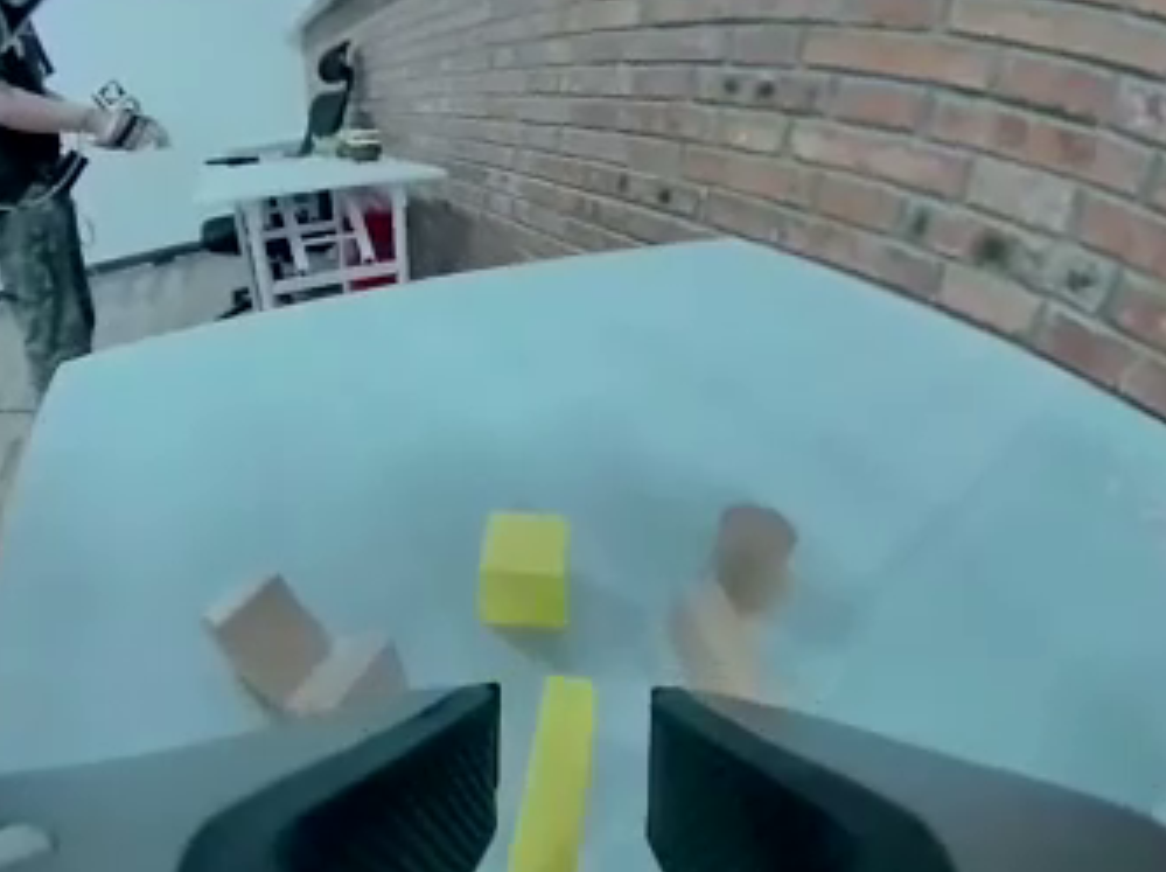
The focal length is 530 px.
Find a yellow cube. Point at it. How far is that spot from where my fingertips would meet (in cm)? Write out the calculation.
Where the fingertips would meet: at (547, 690), depth ≈ 10.7 cm
Yellow cube: at (526, 576), depth ≈ 17.7 cm
Forward = object depth - fingertip depth = 17.7 - 10.7 = 7.0 cm
Right of the fingertips ≈ -1.1 cm
Down from the fingertips ≈ -0.7 cm
Distance = √(forward² + right² + down²) = √(7.0² + (-1.1)² + (-0.7)²) = 7.1 cm
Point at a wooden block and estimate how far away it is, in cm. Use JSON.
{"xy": [295, 653], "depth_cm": 15.7}
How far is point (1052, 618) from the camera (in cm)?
19.9
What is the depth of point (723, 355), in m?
0.40
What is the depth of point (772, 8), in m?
0.57
